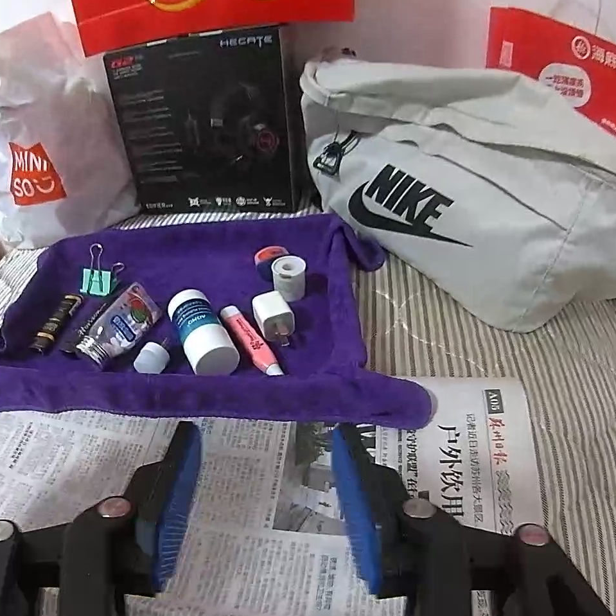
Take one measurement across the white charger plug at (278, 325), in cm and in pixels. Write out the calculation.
True span ≈ 4.5 cm
Endpoints: (262, 293), (287, 343)
Span in the image = √((287 − 262)² + (343 − 293)²) = 56 px
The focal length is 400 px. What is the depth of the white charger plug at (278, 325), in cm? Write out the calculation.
Depth = focal length × true span ÷ span in the image = 400 × 4.5 ÷ 56 = 32.1 cm
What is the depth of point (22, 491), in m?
0.245
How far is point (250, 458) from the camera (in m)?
0.259
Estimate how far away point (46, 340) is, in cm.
34.4
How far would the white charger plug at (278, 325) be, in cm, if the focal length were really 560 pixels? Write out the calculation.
Depth = focal length × true span ÷ span in the image = 560 × 4.5 ÷ 56 = 45.0 cm
